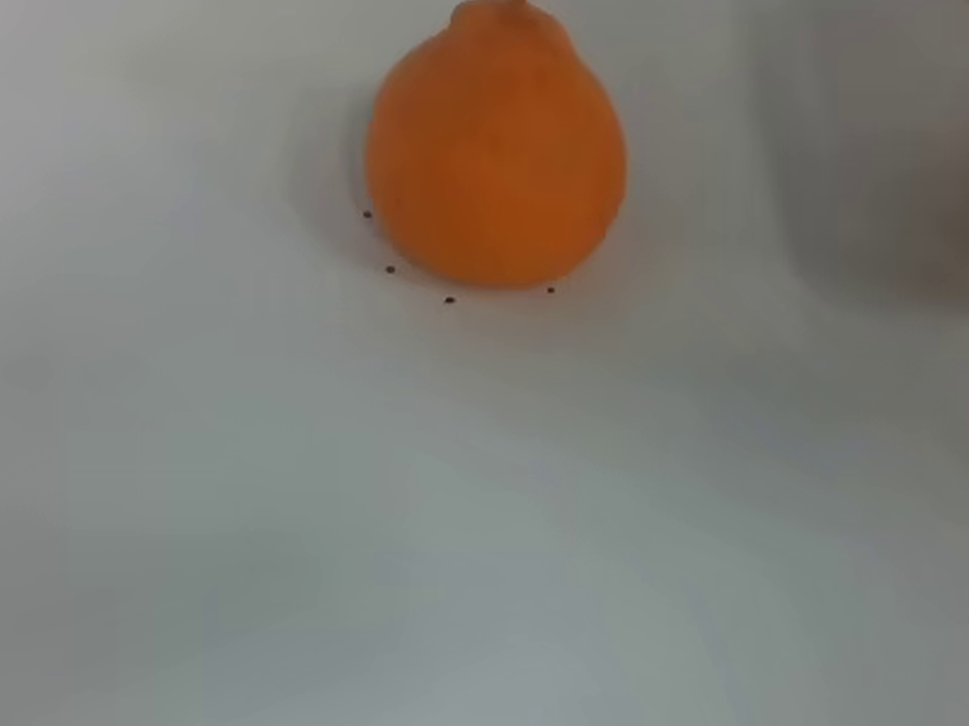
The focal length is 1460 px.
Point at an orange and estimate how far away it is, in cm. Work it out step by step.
Position in the image: (495, 156)
Edges: (427, 39), (557, 279)
Apparent size = √((557 − 427)² + (279 − 39)²) = 273 px
Real size ≈ 8.3 cm
Depth = focal length × real size ÷ apparent size = 1460 × 8.3 ÷ 273 = 44.4 cm
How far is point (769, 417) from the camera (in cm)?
46.3
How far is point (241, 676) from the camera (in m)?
0.410
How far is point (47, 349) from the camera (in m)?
0.469
